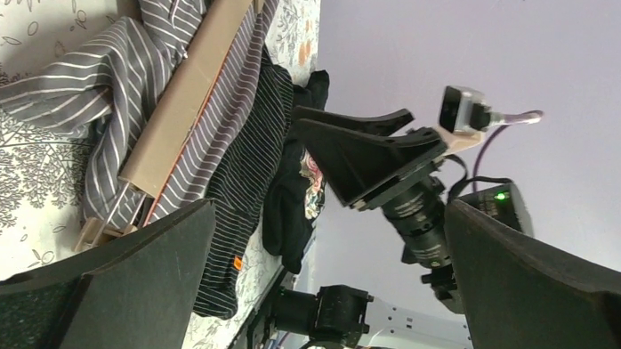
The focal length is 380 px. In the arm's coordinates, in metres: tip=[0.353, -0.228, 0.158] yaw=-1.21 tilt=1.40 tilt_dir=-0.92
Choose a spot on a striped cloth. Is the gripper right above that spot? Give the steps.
Striped cloth: at (101, 86)
Where the gripper would land: (2, 166)
Gap right in the image ≈ 0.049 m
Gap up in the image ≈ 0.019 m
Image right, in the arm's axes = (cos(yaw), sin(yaw)) = (cos(-1.21), sin(-1.21)) = (0.353, -0.936)
Image up, in the arm's axes = (-sin(yaw), cos(yaw)) = (0.936, 0.353)
Move = gap right × image right + gap up × image up = 0.049 × (0.353, -0.936) + 0.019 × (0.936, 0.353) = (0.035, -0.039) m
Target = tip + move = (0.353, -0.228) + (0.035, -0.039) = (0.388, -0.267) m
Distance to move = √(0.035² + (-0.039)²) = 0.052 m
Lined up (within 0.02 m)? 0.052 ≥ 0.02, so no
